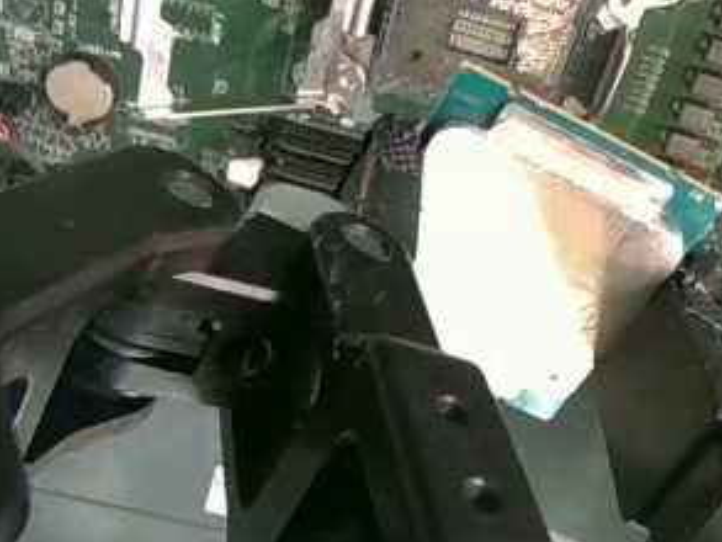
The camera sees the spot at pixel 651,183 at a depth of 13.8 centimetres.
Depth-wise, of the spot at pixel 89,8 and the spot at pixel 358,240, the nearer is the spot at pixel 358,240.
Between the spot at pixel 570,6 and the spot at pixel 198,156, the one that lies farther from the camera is the spot at pixel 198,156.
Going straight from the spot at pixel 651,183 to the spot at pixel 494,25 covers 15.7 centimetres.
